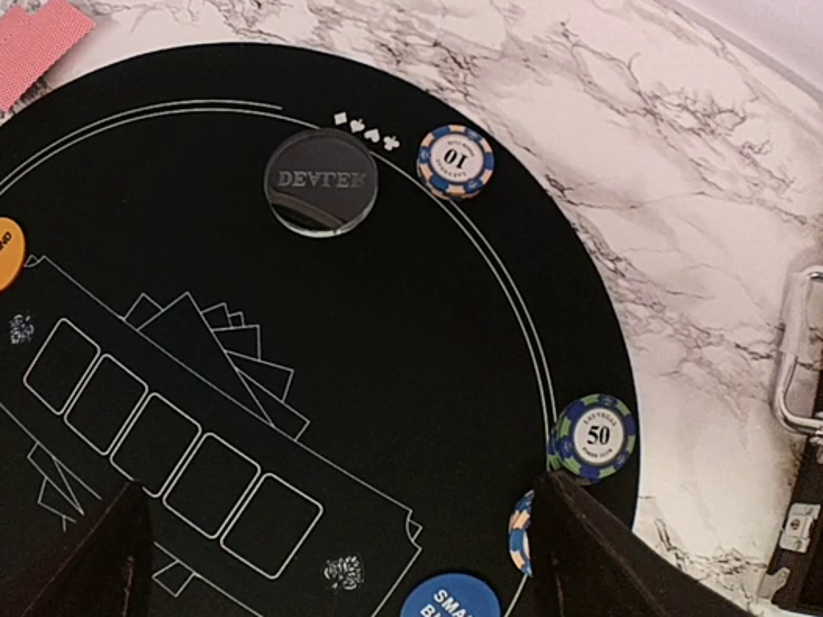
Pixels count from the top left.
To face the blue button head-on, the hand should translate 5.2 cm to the right and 15.6 cm down.
The separation between the fingertips and the metal handle measures 28.9 cm.
The along-axis distance from the fingertips to the blue button works out to 5.6 cm.
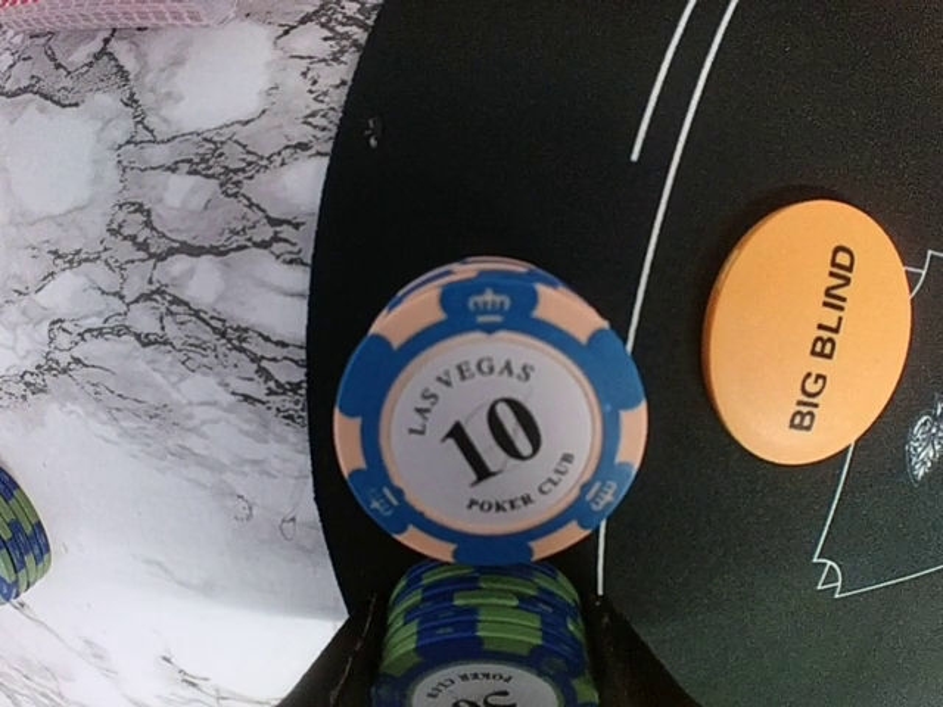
To face the orange button head-on, the hand should translate 5.6 cm to the right and 6.2 cm up.
The along-axis distance from the fingertips to the orange button works out to 0.8 cm.
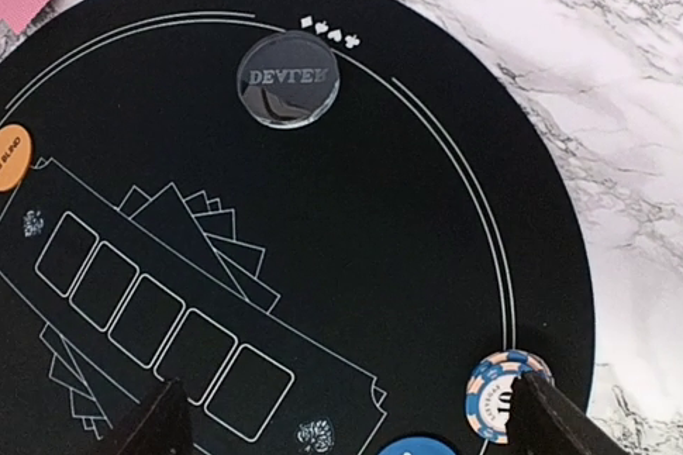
To face the marble head-on, the hand should translate 18.9 cm to the right and 3.2 cm up.
The along-axis distance from the fingertips to the marble works out to 21.7 cm.
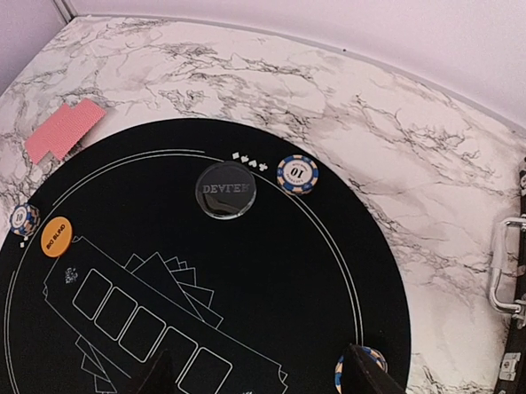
The along-axis distance from the fingertips to the orange button works out to 20.3 cm.
